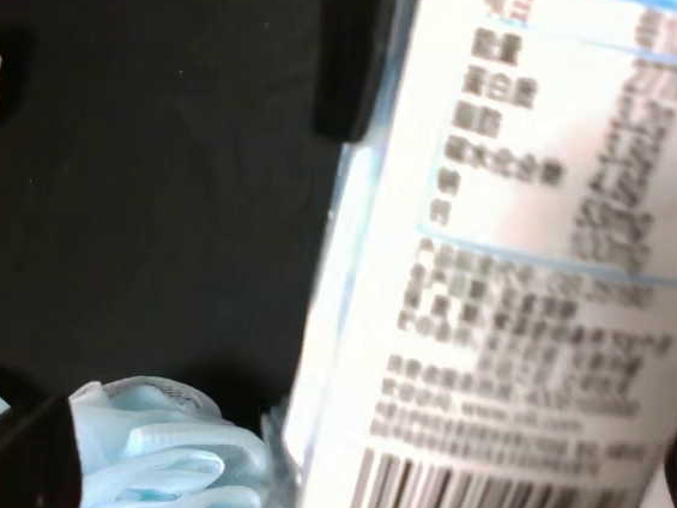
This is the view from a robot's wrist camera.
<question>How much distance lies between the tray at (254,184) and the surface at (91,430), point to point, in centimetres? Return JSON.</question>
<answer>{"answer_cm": null}</answer>
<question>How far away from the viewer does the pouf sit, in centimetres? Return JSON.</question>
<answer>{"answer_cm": 26.9}</answer>
